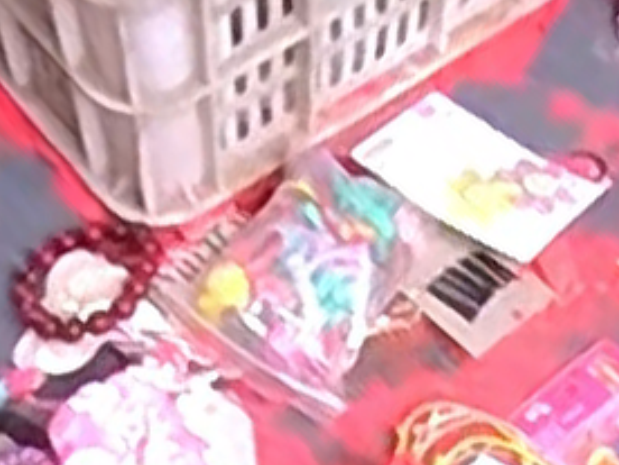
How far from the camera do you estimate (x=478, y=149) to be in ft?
2.939

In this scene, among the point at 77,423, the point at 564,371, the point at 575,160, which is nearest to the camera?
the point at 77,423

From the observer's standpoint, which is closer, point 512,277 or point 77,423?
point 77,423

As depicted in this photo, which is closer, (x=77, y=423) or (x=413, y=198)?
(x=77, y=423)

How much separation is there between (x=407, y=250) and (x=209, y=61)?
0.150 metres

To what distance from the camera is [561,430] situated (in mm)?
796

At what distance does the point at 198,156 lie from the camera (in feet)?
2.753

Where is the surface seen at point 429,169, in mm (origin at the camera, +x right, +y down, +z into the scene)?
(69, -36, 866)

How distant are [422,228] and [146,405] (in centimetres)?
18.7

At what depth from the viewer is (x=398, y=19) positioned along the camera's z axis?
884 mm

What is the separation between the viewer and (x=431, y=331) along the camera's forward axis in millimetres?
824

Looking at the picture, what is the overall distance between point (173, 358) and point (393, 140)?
7.87 inches

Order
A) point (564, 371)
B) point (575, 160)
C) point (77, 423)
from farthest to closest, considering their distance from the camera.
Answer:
1. point (575, 160)
2. point (564, 371)
3. point (77, 423)

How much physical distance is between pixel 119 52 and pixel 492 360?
0.258m

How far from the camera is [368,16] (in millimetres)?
858

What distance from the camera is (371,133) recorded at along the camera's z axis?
88.6 centimetres

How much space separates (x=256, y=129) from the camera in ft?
2.831

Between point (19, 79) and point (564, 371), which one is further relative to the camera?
point (19, 79)

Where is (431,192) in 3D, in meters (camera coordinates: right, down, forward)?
(0.069, -0.023, 0.849)

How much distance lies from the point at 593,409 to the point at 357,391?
0.413 ft

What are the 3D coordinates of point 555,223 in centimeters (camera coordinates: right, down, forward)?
(13.9, -0.5, 85.2)

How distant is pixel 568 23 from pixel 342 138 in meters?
0.181

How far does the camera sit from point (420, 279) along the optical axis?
834 millimetres
